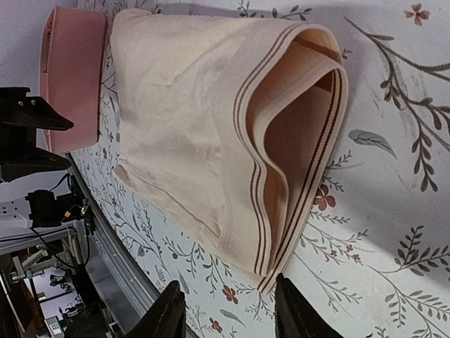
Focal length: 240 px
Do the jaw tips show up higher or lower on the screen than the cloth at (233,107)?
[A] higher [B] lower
B
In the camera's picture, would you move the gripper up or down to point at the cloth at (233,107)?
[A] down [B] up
B
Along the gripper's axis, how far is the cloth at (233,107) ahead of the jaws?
2.7 cm.
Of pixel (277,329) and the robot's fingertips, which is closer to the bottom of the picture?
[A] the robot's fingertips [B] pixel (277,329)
B
